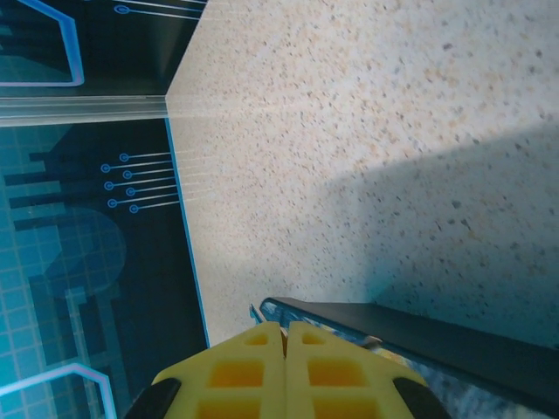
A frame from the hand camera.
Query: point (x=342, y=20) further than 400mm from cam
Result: No.
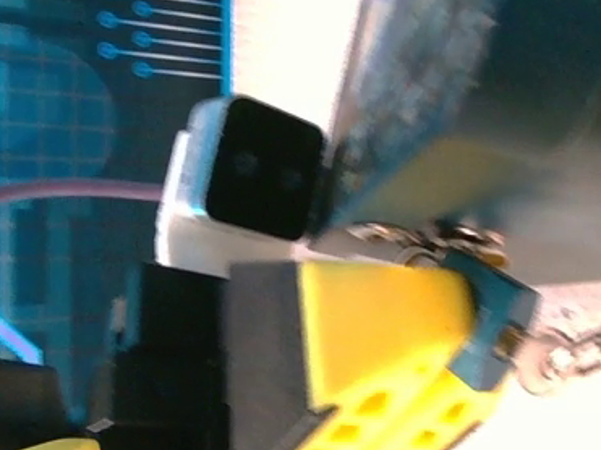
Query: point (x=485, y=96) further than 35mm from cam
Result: Yes.
